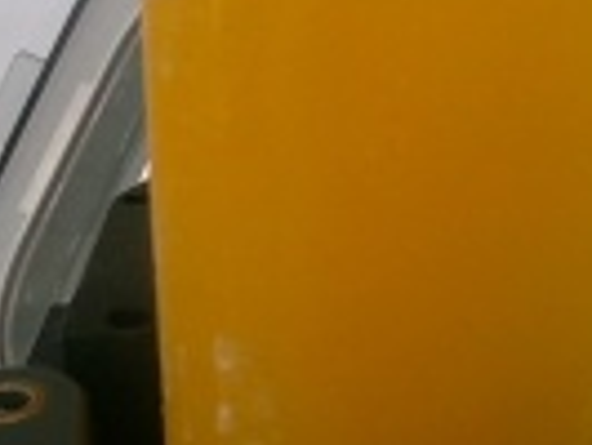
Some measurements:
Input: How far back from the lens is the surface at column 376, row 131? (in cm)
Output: 6.8 cm
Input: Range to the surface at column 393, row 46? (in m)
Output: 0.067 m
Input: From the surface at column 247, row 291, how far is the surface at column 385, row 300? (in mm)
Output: 10 mm
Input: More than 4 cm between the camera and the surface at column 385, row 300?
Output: yes
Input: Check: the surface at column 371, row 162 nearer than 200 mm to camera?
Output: yes
